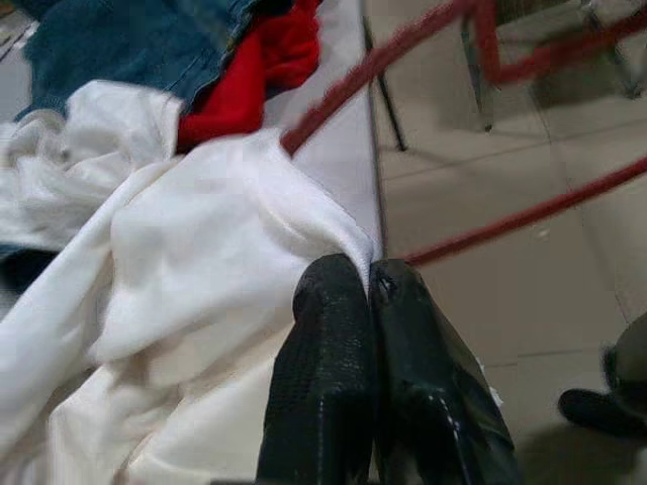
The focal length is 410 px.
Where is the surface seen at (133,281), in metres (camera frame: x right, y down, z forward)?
(-0.074, 0.013, 0.156)

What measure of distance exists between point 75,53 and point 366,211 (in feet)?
1.099

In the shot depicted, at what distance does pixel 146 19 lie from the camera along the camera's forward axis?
0.349 m

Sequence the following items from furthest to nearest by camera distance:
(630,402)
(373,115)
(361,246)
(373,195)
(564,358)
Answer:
(564,358)
(630,402)
(373,115)
(373,195)
(361,246)

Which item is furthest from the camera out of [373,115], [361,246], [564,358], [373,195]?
[564,358]

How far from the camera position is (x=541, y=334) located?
0.846 m

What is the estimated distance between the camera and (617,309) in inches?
32.60

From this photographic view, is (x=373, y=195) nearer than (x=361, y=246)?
No

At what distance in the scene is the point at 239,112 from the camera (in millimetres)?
302

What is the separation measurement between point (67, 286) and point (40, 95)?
1.126ft

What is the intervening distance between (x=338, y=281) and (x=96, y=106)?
0.915 ft

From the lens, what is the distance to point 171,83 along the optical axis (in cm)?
33.6

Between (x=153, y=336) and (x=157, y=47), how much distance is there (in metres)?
0.304

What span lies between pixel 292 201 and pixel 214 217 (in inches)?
1.27

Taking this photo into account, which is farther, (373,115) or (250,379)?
(373,115)

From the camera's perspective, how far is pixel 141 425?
160 millimetres

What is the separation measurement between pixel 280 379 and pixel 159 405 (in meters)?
0.121

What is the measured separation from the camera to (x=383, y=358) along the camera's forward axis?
0.211 feet

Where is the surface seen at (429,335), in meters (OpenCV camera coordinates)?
(0.016, 0.014, 0.064)

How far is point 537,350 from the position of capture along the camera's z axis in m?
0.836

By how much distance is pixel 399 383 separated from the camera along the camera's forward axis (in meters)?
0.059

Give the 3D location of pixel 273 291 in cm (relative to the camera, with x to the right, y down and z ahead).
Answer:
(-1.4, 1.2, 11.0)

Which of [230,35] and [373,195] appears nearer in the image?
[373,195]
